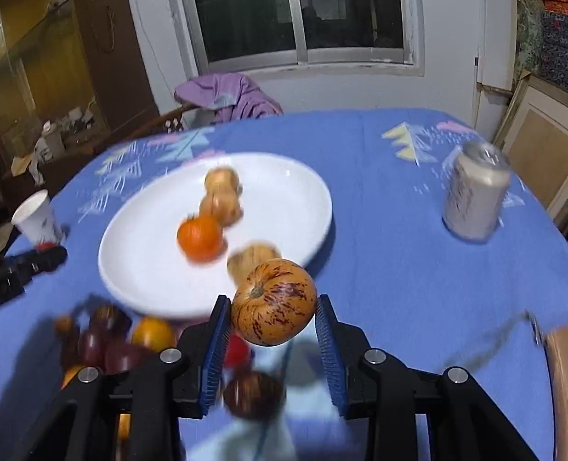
How much farther from the camera is the surface at x=422, y=91 than the surface at x=230, y=446 in centimetres? 98.1
Guess how far the plate seen at x=144, y=258 is from the lens. Report lengths in centimetres. 28.6
Which one's nearer, the surface at x=131, y=126 or the surface at x=259, y=172? surface at x=259, y=172
For my depth test, please say which of the surface at x=217, y=439 and the surface at x=234, y=184 is the farther object. surface at x=234, y=184
